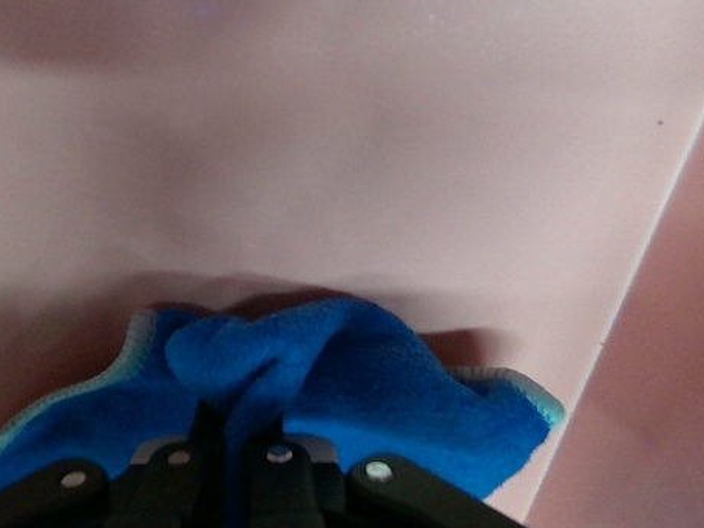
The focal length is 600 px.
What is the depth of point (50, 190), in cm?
13.9
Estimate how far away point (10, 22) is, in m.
0.122
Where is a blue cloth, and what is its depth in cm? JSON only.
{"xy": [351, 379], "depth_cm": 14.0}
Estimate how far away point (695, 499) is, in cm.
14.4
